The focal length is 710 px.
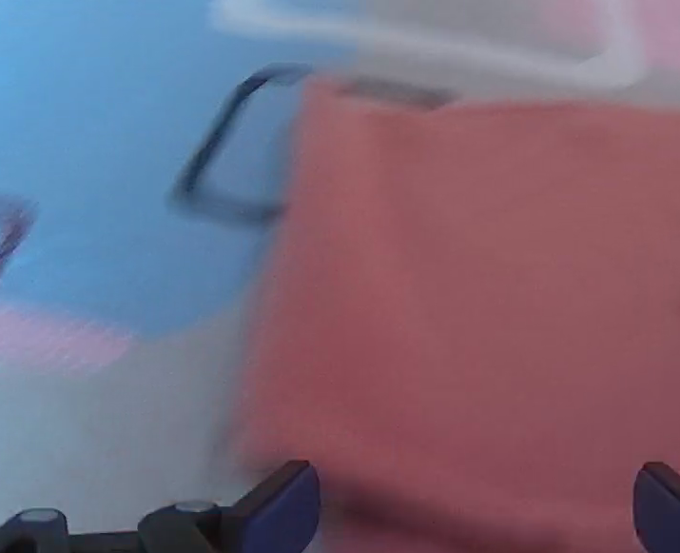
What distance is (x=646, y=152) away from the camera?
0.294 m

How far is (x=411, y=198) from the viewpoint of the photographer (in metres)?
0.267

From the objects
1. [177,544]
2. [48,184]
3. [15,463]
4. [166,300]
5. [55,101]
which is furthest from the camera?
[55,101]

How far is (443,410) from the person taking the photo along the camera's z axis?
202mm

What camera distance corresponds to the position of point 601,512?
7.00 inches

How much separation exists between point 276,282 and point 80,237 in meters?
0.083

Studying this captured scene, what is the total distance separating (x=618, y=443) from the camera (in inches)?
7.62

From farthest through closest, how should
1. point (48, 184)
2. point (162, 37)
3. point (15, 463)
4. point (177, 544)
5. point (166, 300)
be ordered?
point (162, 37) > point (48, 184) > point (166, 300) > point (15, 463) > point (177, 544)

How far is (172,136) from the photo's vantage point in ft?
0.985

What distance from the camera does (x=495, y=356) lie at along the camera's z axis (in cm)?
21.6

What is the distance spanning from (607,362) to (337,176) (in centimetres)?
12.5

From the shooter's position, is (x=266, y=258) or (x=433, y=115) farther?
(x=433, y=115)

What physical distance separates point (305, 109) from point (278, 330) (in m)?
0.125

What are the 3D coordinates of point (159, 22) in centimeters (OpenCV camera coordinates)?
(-10.5, -14.0, 37.0)

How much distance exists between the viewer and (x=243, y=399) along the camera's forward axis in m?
0.206

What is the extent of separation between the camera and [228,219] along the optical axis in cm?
26.7

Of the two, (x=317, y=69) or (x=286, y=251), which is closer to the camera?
(x=286, y=251)

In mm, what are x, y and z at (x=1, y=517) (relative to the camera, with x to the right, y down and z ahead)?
(-101, 66, 180)

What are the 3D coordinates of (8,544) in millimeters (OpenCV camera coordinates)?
(-49, 36, 87)

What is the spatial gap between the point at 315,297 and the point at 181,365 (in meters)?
0.049

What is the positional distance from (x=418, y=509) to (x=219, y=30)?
0.280 meters

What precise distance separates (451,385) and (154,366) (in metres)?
0.094

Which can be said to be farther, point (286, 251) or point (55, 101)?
point (55, 101)
